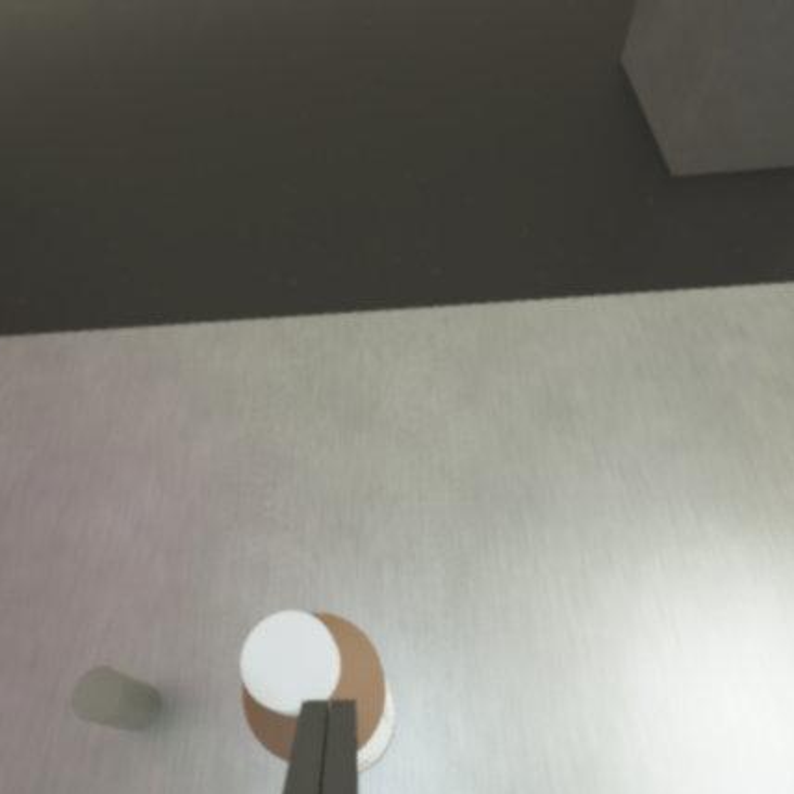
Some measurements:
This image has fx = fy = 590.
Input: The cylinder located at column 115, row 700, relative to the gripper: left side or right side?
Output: left
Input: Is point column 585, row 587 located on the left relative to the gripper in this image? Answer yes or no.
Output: no
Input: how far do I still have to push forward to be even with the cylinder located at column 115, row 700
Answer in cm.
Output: 11.1 cm
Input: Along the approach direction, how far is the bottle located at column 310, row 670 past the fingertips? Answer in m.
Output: 0.022 m
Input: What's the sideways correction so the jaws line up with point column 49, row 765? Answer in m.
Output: left 0.167 m
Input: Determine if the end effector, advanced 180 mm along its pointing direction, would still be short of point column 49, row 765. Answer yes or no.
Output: no
